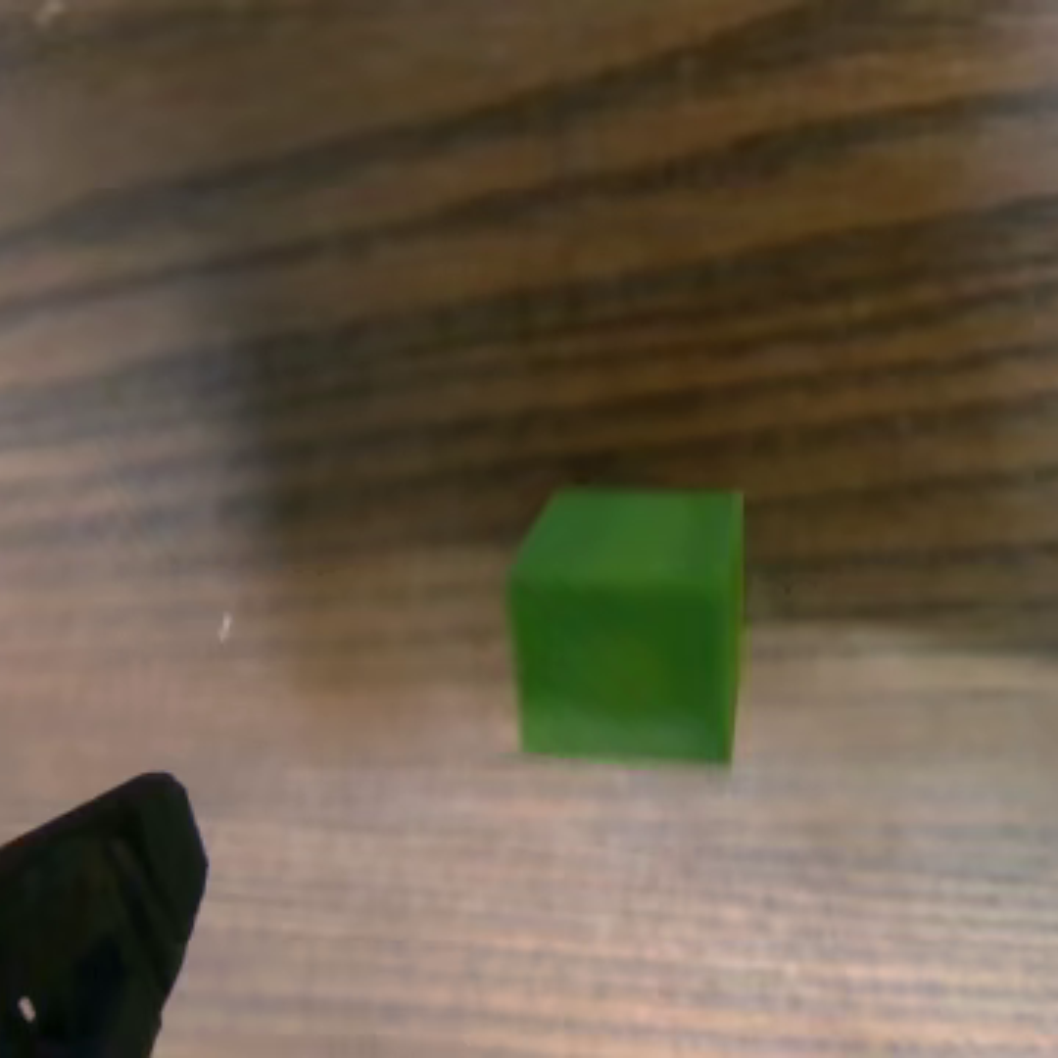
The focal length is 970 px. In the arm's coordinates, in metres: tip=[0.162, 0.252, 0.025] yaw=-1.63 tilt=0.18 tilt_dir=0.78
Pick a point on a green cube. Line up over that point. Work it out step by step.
Green cube: pixel (630, 562)
Going straight down, the gripper lands at: (675, 750)
Gap right in the picture ~ -0.006 m
Gap up in the picture ~ 0.021 m
Picture right, in the arm's axes = (cos(yaw), sin(yaw)) = (cos(-1.63), sin(-1.63)) = (-0.059, -0.998)
Picture up, in the arm's axes = (-sin(yaw), cos(yaw)) = (0.998, -0.059)
Move = gap right * picture right + gap up * picture up = -0.006 * (-0.059, -0.998) + 0.021 * (0.998, -0.059) = (0.021, 0.005) m
Goal = tip + move = (0.162, 0.252) + (0.021, 0.005) = (0.183, 0.257) m
Length of the move = sqrt(0.021**2 + 0.005**2) = 0.022 m
Lined up to begin with (within 0.02 m)? 0.022 >= 0.02, so no
